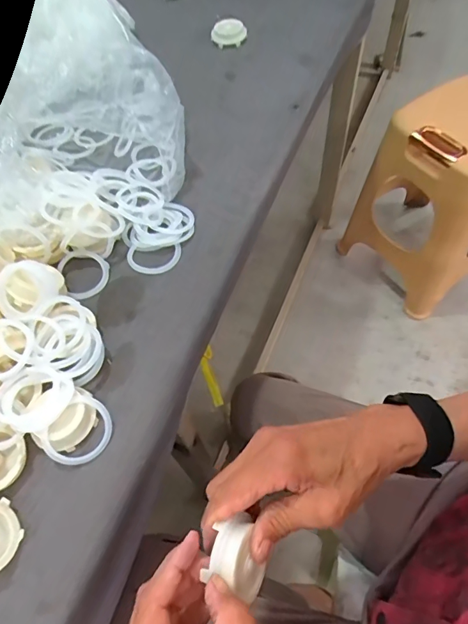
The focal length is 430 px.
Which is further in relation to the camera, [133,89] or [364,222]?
[364,222]

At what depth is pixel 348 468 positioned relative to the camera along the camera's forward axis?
0.284 metres

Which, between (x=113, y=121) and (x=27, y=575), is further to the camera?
(x=113, y=121)

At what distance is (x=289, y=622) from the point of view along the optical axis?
41.7 cm

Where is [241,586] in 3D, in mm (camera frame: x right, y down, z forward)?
(5, 174, 272)

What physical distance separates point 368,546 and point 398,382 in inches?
29.08

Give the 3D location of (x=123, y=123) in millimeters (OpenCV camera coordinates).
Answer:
(-156, -265, 604)

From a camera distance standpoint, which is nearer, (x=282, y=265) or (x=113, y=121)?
(x=113, y=121)

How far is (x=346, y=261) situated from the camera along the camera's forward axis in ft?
4.507

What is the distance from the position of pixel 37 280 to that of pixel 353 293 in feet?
3.510

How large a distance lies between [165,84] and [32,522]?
525 mm

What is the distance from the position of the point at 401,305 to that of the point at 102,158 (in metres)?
0.986

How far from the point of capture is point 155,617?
0.232 meters

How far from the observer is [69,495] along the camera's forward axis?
35.6 cm

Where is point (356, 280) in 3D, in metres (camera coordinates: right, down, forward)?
(0.388, -0.100, 1.359)

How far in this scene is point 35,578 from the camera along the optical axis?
0.323 meters

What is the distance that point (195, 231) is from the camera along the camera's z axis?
495 mm

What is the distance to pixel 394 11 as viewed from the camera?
167.3 cm

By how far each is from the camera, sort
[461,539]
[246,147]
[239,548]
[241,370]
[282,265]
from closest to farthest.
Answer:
1. [239,548]
2. [461,539]
3. [246,147]
4. [241,370]
5. [282,265]

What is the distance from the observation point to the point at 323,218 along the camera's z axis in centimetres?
140.7

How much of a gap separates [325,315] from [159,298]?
35.64 inches

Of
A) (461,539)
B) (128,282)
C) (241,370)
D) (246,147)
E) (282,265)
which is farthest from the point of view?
(282,265)

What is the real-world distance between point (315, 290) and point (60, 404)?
1.049 meters
